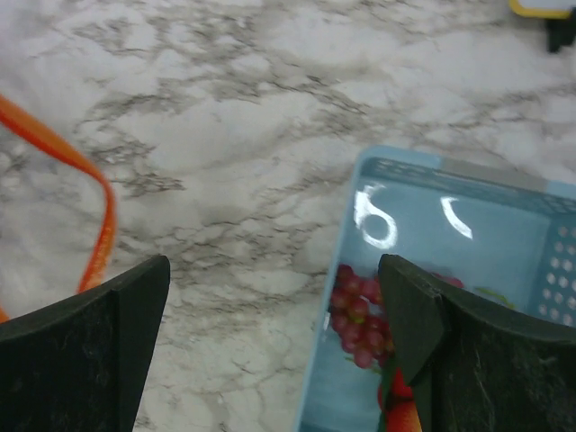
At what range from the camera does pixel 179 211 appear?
382 mm

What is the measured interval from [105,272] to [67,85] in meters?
0.21

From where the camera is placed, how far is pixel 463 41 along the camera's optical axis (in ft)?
1.15

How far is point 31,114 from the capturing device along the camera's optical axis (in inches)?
15.66

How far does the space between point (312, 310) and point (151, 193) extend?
0.21 metres

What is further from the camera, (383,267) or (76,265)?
(76,265)

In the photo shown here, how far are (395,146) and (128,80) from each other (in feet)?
0.97

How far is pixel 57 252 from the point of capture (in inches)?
15.64

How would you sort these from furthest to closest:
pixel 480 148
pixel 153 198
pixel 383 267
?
pixel 153 198
pixel 480 148
pixel 383 267

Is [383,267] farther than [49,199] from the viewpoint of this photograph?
No

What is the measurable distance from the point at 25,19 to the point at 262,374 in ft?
1.56

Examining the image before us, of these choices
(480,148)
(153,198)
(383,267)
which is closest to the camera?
(383,267)

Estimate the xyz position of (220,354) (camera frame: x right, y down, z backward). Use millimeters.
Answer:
(-75, 147, -380)

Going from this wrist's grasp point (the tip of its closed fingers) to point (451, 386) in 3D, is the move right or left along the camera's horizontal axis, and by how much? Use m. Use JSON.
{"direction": "right", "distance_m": 0.046}

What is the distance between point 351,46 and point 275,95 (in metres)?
0.09

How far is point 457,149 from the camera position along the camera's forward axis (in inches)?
13.86

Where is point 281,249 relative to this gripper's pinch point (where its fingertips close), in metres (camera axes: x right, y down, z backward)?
(-0.002, 0.015, -0.223)

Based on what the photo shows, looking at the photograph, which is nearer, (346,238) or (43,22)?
(346,238)

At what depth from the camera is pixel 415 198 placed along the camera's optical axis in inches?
13.94

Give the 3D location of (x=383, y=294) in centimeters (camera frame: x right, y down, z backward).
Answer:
(3.8, 3.1, -14.3)

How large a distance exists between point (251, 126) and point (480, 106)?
231 mm

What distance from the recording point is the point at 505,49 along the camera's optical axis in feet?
1.14

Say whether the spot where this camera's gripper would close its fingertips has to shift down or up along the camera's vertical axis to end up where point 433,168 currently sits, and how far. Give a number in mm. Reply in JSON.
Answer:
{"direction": "up", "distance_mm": 57}

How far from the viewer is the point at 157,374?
1.272 feet

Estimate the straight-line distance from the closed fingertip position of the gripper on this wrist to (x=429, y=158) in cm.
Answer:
18.3

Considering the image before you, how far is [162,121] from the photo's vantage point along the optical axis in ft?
1.25

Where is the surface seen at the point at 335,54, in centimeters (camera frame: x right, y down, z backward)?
(4.7, -16.8, -36.3)
